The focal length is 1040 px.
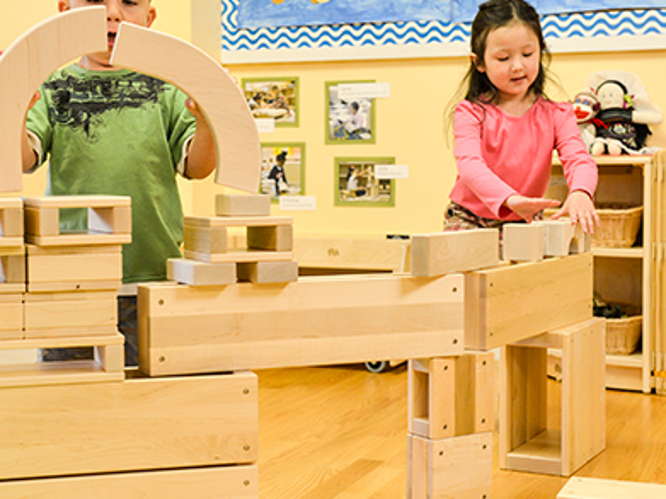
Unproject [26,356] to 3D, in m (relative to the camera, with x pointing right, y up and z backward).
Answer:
(-0.64, -0.22, -2.14)

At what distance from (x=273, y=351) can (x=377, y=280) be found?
0.88 feet

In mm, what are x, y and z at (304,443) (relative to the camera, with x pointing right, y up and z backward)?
(-85, -566, -3018)

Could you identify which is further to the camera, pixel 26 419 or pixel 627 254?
pixel 627 254

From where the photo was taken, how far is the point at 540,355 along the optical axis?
302cm

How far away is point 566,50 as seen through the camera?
167 inches

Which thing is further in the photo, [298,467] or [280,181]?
[280,181]

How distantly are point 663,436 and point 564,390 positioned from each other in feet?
2.06

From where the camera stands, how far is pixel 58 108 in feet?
7.23

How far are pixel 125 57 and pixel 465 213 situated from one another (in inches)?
51.7

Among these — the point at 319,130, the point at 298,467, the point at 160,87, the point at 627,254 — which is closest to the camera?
the point at 160,87

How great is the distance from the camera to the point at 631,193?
4295mm

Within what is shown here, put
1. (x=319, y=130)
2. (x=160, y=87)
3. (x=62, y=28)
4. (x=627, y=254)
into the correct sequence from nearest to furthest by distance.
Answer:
(x=62, y=28) < (x=160, y=87) < (x=627, y=254) < (x=319, y=130)

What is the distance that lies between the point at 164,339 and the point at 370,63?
2.81 m

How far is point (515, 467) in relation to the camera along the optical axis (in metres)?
2.78

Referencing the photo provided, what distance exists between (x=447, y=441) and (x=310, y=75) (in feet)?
8.78

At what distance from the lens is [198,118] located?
2.16 metres

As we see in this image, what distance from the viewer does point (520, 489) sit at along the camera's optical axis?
2.59 m

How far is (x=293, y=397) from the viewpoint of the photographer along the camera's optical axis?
3690mm

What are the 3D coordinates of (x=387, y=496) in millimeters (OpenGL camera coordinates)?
(131, -595, -2498)

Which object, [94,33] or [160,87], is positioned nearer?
[94,33]

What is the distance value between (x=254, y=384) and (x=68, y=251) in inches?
17.4

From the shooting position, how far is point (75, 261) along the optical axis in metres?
1.91
